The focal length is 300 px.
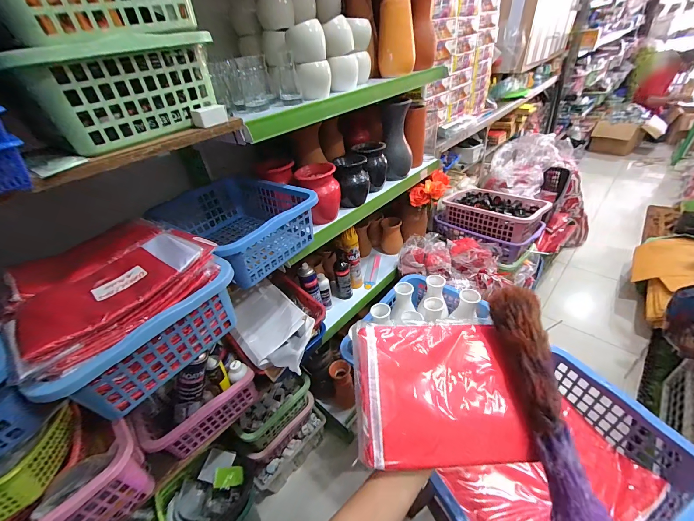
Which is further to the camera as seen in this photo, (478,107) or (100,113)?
(478,107)

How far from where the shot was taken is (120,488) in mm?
594

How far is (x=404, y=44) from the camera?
0.96 metres

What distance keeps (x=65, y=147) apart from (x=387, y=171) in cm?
87.4

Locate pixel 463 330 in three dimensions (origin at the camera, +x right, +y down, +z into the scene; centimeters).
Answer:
(17.7, 10.6, 44.9)

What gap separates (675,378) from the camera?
1.35 m

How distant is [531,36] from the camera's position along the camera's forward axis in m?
1.75

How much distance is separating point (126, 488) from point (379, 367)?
24.45 inches

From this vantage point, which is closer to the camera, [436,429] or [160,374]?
[436,429]

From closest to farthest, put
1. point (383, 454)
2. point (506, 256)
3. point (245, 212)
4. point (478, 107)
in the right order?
point (383, 454), point (245, 212), point (506, 256), point (478, 107)

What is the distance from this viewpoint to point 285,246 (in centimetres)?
75.7

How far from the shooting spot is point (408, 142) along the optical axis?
113.6 cm

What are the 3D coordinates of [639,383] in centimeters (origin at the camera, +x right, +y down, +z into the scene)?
(143.1, 59.9, 144.2)

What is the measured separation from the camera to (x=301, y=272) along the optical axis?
1.03m

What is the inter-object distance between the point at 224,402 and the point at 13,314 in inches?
19.46

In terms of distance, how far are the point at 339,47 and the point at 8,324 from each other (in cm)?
93.1

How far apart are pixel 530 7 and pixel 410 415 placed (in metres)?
2.28

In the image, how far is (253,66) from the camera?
735mm

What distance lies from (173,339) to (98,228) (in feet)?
1.89

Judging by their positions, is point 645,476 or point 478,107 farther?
point 478,107

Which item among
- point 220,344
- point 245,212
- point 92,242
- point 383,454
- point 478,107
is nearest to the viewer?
point 383,454

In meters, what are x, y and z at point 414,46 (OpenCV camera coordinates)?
(0.225, -0.712, 0.983)

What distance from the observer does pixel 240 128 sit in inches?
23.73
